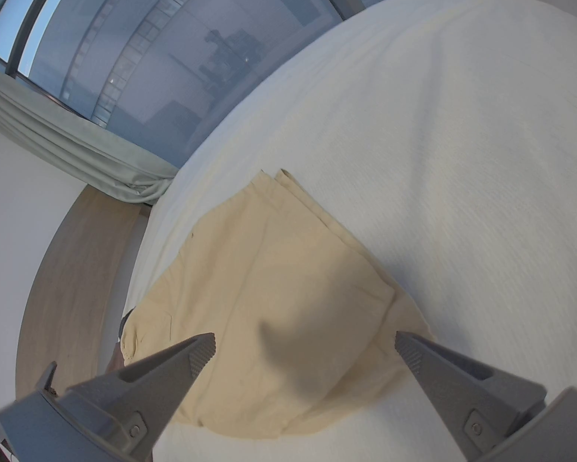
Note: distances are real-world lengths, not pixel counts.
The distance from the point at (319, 140) to the point at (349, 265) is 15.9cm.
The distance between the lens and the point at (376, 146) is 15.4cm.
The point at (389, 268) and the point at (235, 138) differ in depth, and the closer of them is the point at (389, 268).
